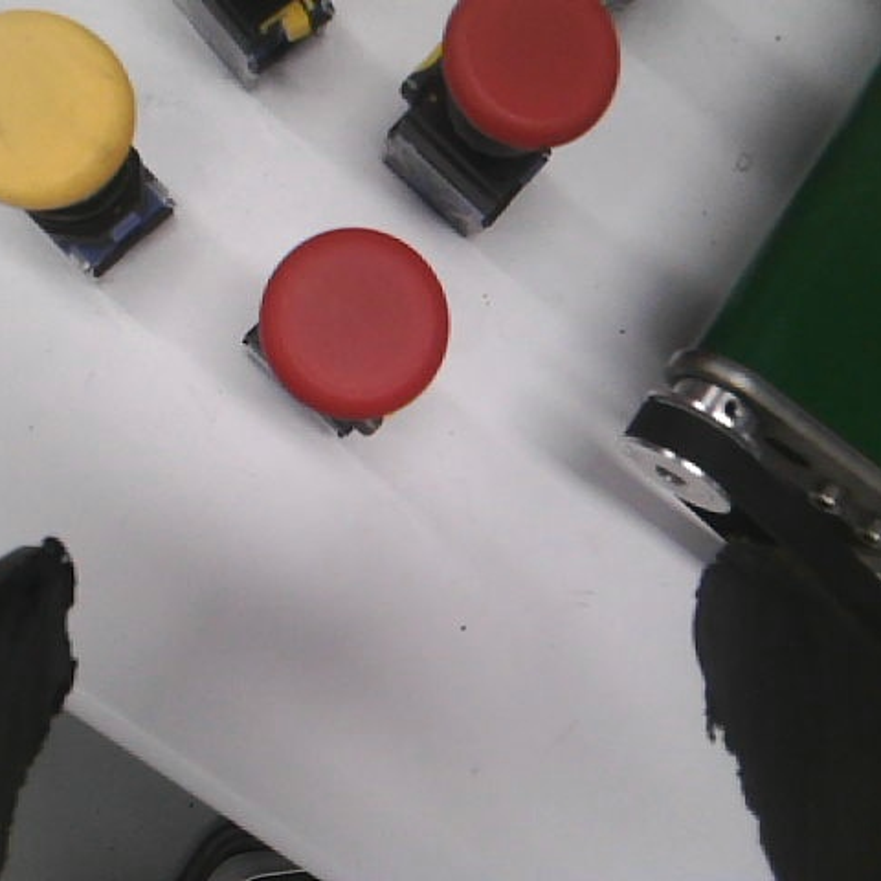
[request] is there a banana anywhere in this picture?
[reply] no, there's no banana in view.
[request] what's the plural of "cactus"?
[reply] cacti or cactuses
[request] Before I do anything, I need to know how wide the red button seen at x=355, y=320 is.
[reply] approx. 38 millimeters
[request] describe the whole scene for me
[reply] a few round push buttons, red and yellow, sit on a white surface towards the top and left. on the right there's a metal bracket with a pulley-like wheel and a black belt, next to a green area. two dark gripper fingers poke in from the lower left and right edges.
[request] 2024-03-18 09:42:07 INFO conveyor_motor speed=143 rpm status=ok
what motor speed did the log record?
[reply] 143 rpm
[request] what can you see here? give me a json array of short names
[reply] ["red mushroom-style push buttons", "yellow mushroom-style push button", "black switch base with a yellow part", "white surface", "green surface", "metal bracket with a pulley and black belt", "dark gripper fingers"]
